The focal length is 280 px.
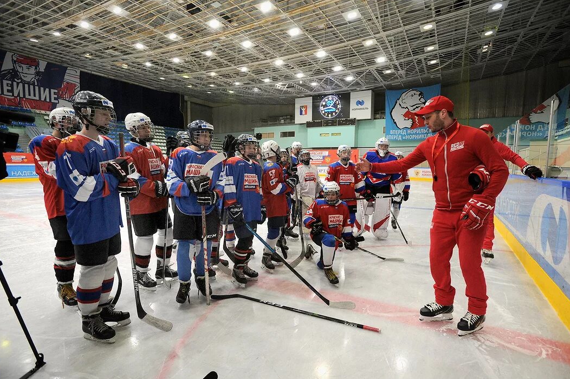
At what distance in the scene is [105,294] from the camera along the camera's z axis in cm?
228

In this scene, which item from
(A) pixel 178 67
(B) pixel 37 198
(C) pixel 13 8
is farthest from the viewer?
(A) pixel 178 67

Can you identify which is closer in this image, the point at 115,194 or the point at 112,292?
the point at 115,194

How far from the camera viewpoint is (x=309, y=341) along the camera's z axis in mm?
2104

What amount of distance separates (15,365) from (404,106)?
21.5 metres

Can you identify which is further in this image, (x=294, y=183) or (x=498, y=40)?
(x=498, y=40)

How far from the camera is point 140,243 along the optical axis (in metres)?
3.12

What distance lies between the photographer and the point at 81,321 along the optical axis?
94.4 inches

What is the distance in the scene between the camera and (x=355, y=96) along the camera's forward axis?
2131cm

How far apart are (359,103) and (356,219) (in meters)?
18.1

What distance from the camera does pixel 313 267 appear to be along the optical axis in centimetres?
378

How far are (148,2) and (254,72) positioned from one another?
7995 mm

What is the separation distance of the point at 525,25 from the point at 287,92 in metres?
14.6

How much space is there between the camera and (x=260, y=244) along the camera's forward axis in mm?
4835

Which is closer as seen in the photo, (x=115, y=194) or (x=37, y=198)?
(x=115, y=194)

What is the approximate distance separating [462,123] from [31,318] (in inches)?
799

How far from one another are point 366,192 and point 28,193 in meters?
11.5

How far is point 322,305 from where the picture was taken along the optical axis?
105 inches

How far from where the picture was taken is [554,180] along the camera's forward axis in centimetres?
281

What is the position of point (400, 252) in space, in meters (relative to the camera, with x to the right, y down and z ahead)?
(1.82, 0.99, 4.36)

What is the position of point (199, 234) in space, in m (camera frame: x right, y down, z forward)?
(-0.85, 0.45, 2.80)

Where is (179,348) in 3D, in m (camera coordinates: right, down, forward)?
(-0.76, 1.16, 2.03)

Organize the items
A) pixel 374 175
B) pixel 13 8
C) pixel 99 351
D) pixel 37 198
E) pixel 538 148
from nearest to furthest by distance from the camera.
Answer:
pixel 99 351 → pixel 538 148 → pixel 374 175 → pixel 37 198 → pixel 13 8
